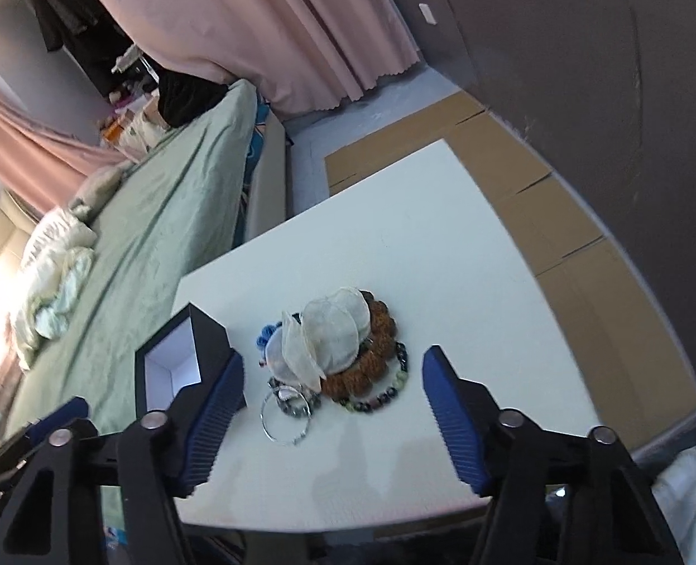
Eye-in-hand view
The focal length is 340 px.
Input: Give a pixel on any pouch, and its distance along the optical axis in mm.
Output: [330, 340], 260 mm
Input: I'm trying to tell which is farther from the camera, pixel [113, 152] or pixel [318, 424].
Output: Pixel [113, 152]
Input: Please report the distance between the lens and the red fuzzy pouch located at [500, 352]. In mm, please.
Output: Not found
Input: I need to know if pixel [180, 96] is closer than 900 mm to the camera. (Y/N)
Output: N
